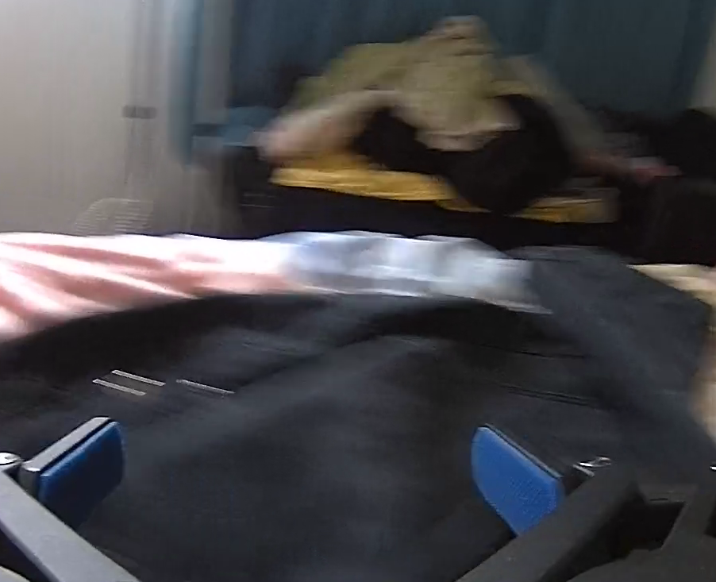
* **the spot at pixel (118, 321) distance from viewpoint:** 0.38 m
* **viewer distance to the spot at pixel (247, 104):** 1.49 m
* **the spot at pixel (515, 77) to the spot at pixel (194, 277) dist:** 1.12 m
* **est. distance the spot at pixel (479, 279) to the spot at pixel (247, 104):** 1.11 m
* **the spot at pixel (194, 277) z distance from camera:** 0.48 m
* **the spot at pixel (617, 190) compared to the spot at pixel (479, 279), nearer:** the spot at pixel (479, 279)
